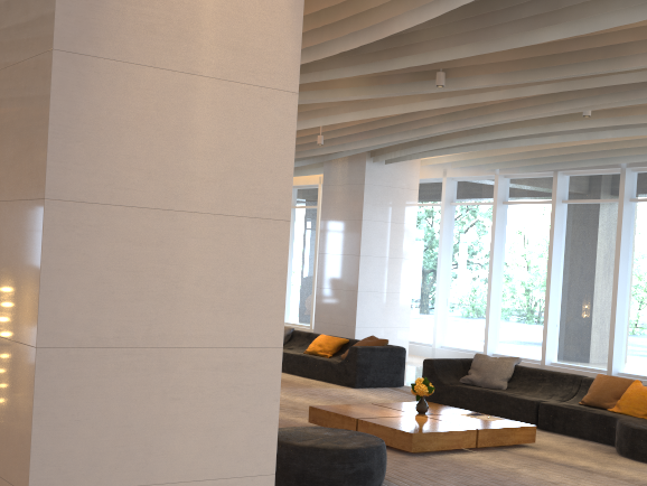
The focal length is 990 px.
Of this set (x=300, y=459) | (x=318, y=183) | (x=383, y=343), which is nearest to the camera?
(x=300, y=459)

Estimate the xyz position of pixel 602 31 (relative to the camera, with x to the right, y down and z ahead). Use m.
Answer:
(2.34, -1.76, 8.45)

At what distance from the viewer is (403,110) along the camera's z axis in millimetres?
11720

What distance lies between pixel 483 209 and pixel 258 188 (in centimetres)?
1434

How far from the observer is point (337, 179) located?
708 inches

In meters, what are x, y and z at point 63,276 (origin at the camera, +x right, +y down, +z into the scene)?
(-1.11, 0.14, 4.19)

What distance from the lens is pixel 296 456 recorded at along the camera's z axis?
7098 millimetres

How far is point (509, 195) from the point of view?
59.7 feet

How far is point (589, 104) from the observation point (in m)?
10.5

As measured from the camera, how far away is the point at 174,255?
4.50m

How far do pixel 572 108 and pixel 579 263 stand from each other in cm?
654

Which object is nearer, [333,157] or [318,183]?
[333,157]

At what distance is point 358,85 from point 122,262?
21.8 ft

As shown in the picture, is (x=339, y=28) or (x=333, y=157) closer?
(x=339, y=28)

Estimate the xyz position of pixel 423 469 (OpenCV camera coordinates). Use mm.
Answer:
(837, 1895, 8244)

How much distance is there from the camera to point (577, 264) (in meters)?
16.8

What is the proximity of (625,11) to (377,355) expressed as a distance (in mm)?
7366

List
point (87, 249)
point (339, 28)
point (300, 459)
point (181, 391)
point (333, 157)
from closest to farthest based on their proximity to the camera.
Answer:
point (87, 249) → point (181, 391) → point (300, 459) → point (339, 28) → point (333, 157)

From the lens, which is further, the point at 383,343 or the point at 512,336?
the point at 512,336

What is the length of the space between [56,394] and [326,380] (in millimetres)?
9932

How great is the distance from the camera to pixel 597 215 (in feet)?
54.4

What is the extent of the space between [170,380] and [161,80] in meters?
1.35

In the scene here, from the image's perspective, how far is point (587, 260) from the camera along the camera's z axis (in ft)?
54.7
